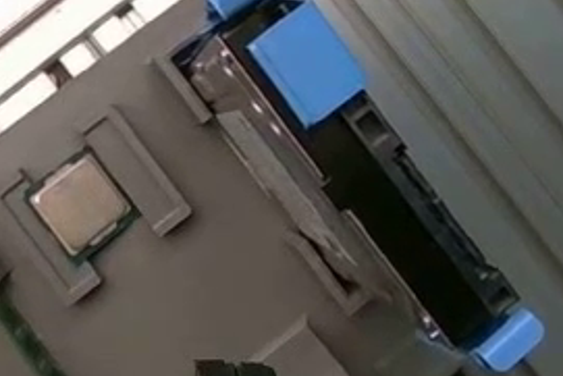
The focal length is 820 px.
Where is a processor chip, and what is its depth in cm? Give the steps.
Position in the image: (79, 200)
Opposite edges: (56, 173), (104, 237)
Span in pixels = √((104 - 56)² + (237 - 173)²) = 80 px
Actual span ≈ 3.4 cm
Distance from the camera = focal length × actual span / span in pixels = 820 × 3.4 / 80 = 34.9 cm
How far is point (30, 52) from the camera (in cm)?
36.3
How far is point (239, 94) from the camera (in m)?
0.234
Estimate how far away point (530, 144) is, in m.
0.367
